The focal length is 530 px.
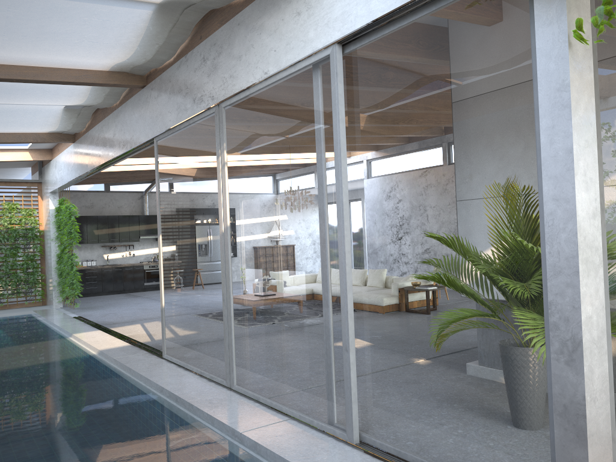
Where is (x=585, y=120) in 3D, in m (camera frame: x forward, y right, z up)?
(2.37, 1.23, 0.49)

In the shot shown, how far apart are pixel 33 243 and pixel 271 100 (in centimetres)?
1086

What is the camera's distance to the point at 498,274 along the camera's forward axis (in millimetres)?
2739

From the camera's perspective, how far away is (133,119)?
7230 millimetres

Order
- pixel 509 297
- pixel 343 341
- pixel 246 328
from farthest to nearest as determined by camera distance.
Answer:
pixel 246 328, pixel 343 341, pixel 509 297

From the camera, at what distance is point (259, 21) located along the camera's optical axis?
4432mm

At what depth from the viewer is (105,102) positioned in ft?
25.7

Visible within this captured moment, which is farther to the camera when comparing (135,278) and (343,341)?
(135,278)

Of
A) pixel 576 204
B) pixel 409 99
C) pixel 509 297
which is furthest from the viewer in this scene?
pixel 409 99

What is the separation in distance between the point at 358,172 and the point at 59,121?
7263 millimetres

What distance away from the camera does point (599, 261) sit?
94.5 inches

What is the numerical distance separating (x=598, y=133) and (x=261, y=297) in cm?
292

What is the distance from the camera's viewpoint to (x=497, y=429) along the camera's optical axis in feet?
9.09

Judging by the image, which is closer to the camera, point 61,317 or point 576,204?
point 576,204

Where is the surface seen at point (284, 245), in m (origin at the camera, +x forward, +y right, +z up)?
(4.24, -0.18, -0.11)

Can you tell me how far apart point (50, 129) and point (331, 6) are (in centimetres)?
750

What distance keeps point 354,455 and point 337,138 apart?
6.88ft

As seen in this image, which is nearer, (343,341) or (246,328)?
(343,341)

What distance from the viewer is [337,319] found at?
371 cm

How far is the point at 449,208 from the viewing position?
2.99 metres

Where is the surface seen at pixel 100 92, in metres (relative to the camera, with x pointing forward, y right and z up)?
(7.47, -2.91, 1.93)

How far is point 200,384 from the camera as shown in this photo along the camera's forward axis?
5.31 meters

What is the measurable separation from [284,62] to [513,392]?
2.85 meters
